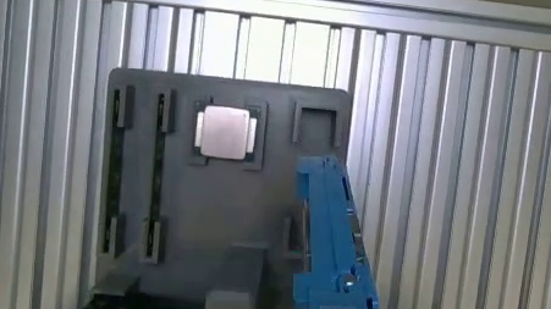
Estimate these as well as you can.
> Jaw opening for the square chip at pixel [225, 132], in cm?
4.9 centimetres
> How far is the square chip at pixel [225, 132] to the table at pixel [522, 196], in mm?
268 millimetres
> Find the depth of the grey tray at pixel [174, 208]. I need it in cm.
40.9 centimetres
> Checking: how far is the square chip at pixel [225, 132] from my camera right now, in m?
0.394 metres
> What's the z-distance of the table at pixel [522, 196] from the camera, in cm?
42.8 centimetres
